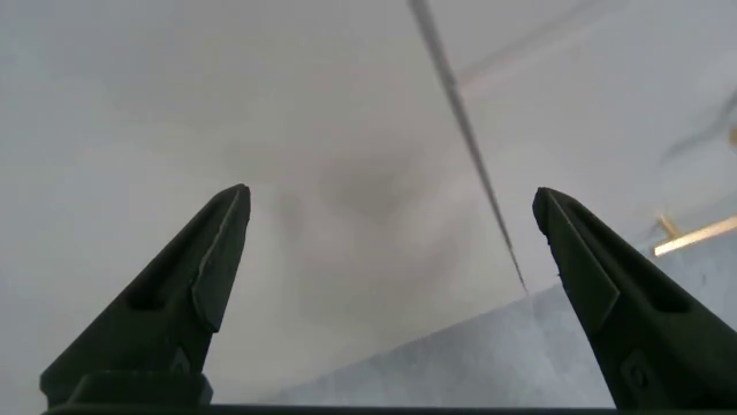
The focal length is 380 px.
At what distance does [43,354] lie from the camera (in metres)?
0.198

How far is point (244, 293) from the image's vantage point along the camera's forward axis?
209mm

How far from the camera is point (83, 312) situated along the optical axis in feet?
0.592
